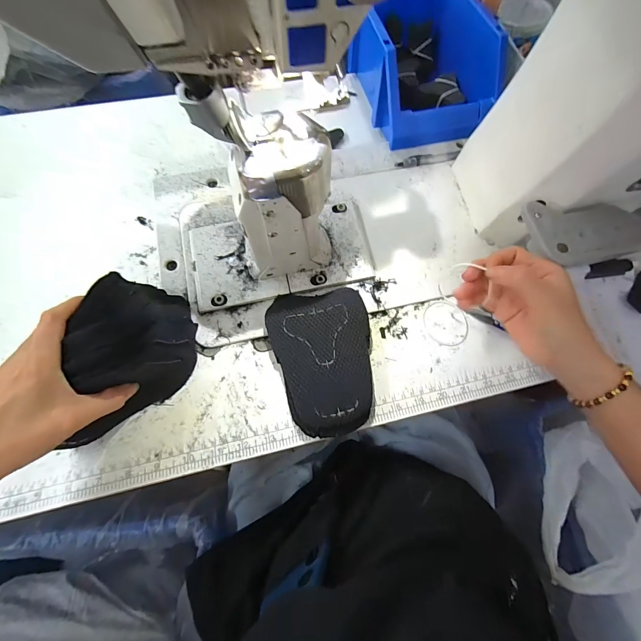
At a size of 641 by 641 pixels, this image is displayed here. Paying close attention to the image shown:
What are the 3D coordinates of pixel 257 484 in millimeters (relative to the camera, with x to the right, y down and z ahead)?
(-85, 223, 466)

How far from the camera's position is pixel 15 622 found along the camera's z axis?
0.427 meters

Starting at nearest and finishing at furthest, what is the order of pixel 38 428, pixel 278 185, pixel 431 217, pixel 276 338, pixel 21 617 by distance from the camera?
pixel 278 185, pixel 38 428, pixel 276 338, pixel 431 217, pixel 21 617

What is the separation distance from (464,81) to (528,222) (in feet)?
0.992

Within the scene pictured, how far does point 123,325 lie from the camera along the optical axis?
258mm

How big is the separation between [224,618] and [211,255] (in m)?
0.400

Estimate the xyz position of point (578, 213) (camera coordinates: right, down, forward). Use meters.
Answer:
(0.249, -0.104, 0.291)

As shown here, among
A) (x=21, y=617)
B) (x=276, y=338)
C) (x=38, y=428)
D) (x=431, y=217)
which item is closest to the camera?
(x=38, y=428)

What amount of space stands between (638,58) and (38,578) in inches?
32.03

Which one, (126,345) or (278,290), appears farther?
(278,290)

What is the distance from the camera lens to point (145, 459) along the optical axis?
325mm

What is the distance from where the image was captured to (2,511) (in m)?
0.309

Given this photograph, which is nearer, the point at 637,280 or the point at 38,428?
the point at 38,428

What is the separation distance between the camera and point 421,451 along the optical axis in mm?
485

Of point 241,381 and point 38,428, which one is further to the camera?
point 241,381

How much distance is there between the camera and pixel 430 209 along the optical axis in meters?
0.391

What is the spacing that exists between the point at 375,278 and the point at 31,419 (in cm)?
32.2

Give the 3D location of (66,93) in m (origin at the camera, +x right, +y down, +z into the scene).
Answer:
(-0.576, -0.521, 0.730)

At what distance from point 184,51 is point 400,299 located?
0.978 ft

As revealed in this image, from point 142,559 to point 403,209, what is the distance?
0.651 meters

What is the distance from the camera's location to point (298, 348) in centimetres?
33.3

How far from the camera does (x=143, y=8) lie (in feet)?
0.344

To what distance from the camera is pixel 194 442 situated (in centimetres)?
32.9
